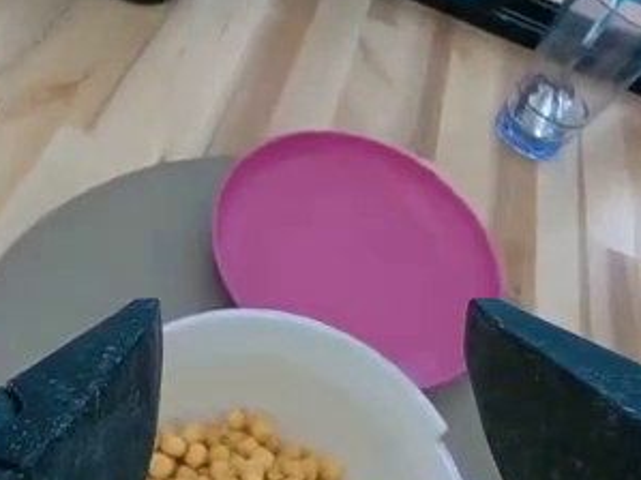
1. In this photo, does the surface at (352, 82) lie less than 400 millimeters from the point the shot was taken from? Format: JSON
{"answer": false}
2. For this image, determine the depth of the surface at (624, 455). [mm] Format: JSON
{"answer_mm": 72}
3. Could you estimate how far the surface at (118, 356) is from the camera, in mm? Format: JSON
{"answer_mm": 81}
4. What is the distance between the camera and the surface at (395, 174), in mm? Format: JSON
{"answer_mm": 514}
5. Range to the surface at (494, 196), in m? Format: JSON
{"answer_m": 0.574}
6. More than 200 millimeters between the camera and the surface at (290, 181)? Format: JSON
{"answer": true}
